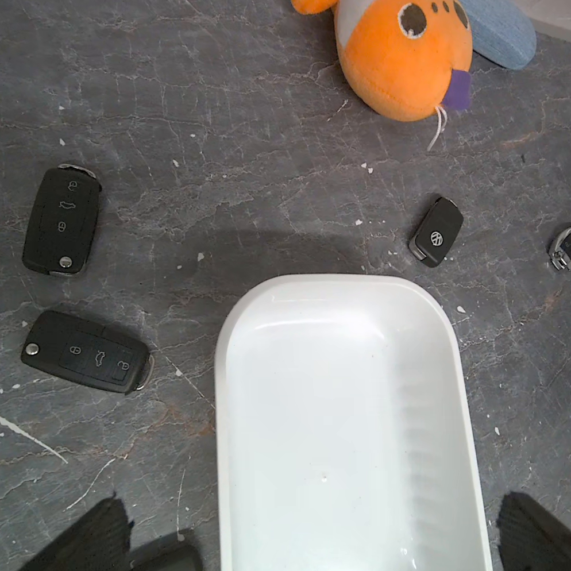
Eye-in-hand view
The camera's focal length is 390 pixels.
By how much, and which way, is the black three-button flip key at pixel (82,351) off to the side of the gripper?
Left by 5.3 in

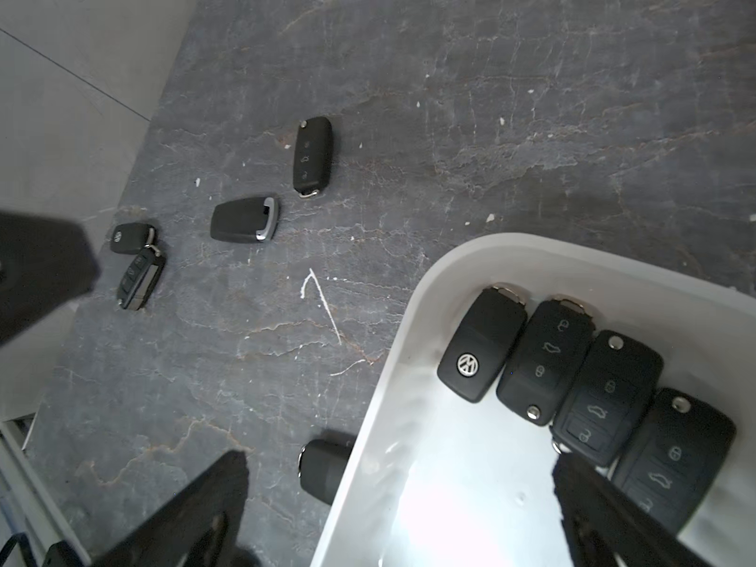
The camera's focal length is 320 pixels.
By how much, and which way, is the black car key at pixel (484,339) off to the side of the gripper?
Right by 1.8 in

